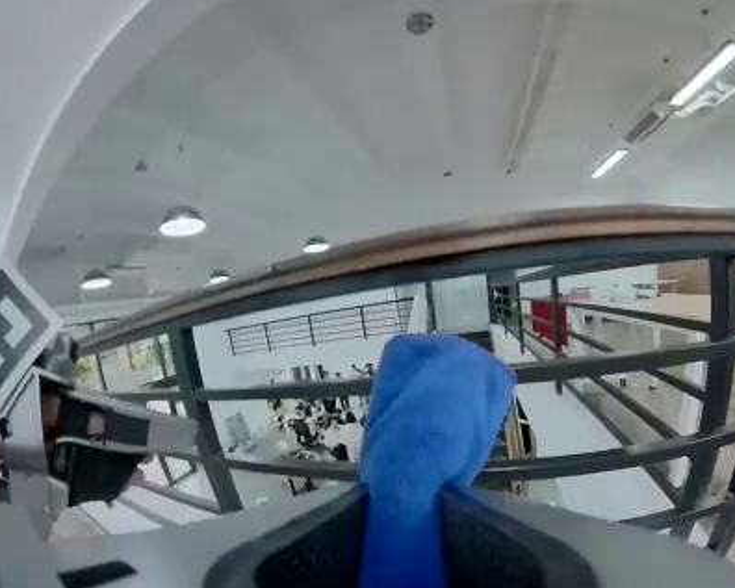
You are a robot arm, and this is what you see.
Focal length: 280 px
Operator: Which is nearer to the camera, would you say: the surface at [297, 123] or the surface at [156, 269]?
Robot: The surface at [297, 123] is in front.
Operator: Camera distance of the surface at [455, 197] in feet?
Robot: Looks like 19.8 ft.
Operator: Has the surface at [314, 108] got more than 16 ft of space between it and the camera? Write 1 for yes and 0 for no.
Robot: 0
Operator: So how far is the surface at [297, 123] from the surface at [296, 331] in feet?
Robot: 17.2 ft
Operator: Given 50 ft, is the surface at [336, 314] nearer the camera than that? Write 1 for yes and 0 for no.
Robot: 1
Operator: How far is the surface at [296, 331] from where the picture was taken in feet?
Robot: 25.3 ft or so.
